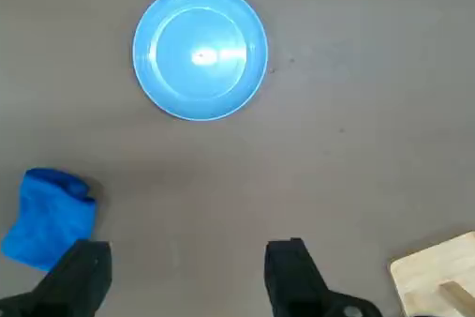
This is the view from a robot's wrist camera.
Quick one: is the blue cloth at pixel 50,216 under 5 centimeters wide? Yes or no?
No
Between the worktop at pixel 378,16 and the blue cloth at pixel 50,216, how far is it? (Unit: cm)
58.6 centimeters
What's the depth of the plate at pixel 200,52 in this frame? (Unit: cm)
54.9 centimeters
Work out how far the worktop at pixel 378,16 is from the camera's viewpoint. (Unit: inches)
21.7 inches
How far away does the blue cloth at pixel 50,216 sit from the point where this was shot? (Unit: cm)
54.8 centimeters
